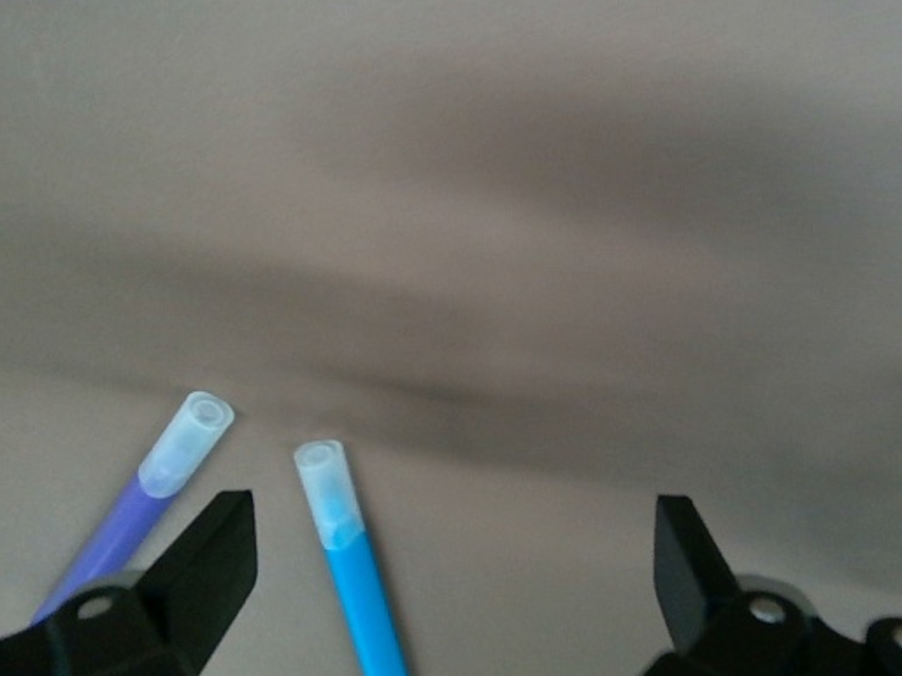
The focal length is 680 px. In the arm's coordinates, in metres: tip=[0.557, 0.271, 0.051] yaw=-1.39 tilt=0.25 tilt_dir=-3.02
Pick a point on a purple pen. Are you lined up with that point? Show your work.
Purple pen: pixel (144, 508)
Spot straight below the gripper: (474, 388)
Gap right in the image ≈ -0.111 m
Gap up in the image ≈ -0.042 m
Image right, in the arm's axes = (cos(yaw), sin(yaw)) = (cos(-1.39), sin(-1.39)) = (0.180, -0.984)
Image up, in the arm's axes = (-sin(yaw), cos(yaw)) = (0.984, 0.180)
Move = gap right · image right + gap up · image up = -0.111 · (0.180, -0.984) + (-0.042) · (0.984, 0.180) = (-0.061, 0.102) m
New position = tip + move = (0.557, 0.271) + (-0.061, 0.102) = (0.496, 0.373) m
Distance to move = √((-0.061)² + 0.102²) = 0.119 m
Lined up (within 0.02 m)? 0.119 ≥ 0.02, so no
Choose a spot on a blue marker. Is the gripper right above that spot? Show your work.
Blue marker: pixel (346, 560)
Spot straight below the gripper: (474, 388)
Gap right in the image ≈ -0.047 m
Gap up in the image ≈ -0.066 m
Image right, in the arm's axes = (cos(yaw), sin(yaw)) = (cos(-1.39), sin(-1.39)) = (0.180, -0.984)
Image up, in the arm's axes = (-sin(yaw), cos(yaw)) = (0.984, 0.180)
Move = gap right · image right + gap up · image up = -0.047 · (0.180, -0.984) + (-0.066) · (0.984, 0.180) = (-0.073, 0.034) m
New position = tip + move = (0.557, 0.271) + (-0.073, 0.034) = (0.484, 0.305) m
Distance to move = √((-0.073)² + 0.034²) = 0.081 m
Lined up (within 0.02 m)? 0.081 ≥ 0.02, so no
